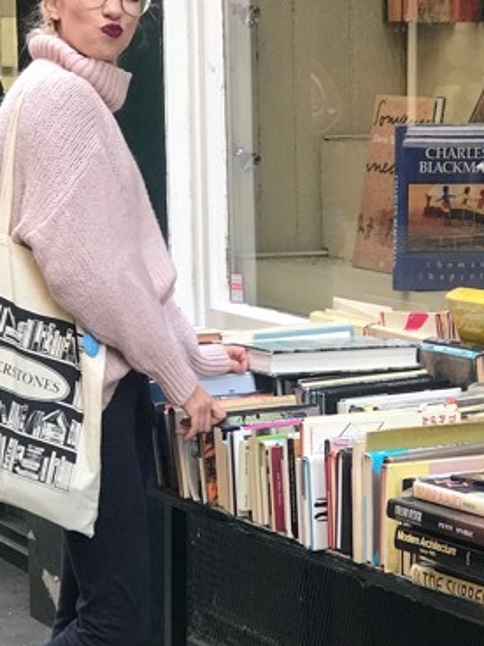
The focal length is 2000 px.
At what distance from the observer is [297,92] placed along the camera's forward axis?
5.87m

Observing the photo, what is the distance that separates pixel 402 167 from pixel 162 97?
74cm

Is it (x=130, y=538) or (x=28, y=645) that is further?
(x=28, y=645)

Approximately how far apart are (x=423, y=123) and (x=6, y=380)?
1.98 metres

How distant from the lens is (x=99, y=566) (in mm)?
4044

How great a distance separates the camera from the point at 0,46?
7052 millimetres

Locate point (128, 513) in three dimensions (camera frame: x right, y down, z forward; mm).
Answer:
(-230, 387, 4056)

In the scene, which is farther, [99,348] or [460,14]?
[460,14]

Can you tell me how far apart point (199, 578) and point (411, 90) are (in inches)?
59.6

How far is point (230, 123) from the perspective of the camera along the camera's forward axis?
19.1ft

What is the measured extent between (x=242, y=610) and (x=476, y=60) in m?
1.64

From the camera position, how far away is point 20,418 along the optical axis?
392cm

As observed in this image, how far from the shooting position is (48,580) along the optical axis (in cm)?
604

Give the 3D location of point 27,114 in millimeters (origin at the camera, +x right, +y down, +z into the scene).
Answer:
(-418, -404, 3910)

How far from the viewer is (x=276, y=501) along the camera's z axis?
4.04 meters

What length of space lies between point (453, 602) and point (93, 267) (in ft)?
3.20

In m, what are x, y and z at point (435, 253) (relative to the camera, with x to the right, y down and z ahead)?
(0.51, -0.18, 5.29)

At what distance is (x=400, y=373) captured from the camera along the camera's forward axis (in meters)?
4.47

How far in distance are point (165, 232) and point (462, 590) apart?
102 inches

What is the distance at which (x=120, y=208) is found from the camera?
3.93 meters

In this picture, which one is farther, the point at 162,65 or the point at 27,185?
the point at 162,65
